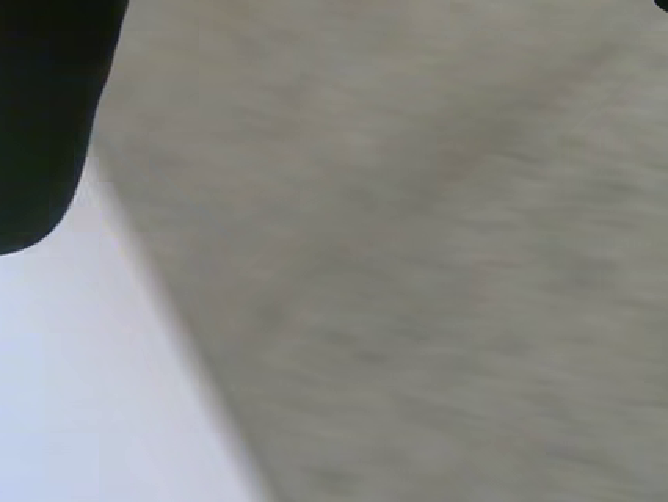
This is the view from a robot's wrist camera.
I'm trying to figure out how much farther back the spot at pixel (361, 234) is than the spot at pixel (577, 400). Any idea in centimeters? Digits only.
11.6
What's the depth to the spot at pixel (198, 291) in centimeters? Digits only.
72.9
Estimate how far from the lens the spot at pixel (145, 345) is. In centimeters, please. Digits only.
64.7
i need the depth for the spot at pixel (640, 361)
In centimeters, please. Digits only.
54.8
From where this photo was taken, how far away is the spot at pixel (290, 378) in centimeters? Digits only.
66.4
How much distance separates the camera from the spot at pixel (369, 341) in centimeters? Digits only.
64.4
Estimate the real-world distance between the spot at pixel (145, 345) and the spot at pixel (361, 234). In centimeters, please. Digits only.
24.7
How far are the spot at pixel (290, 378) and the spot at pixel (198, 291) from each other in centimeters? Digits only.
15.5
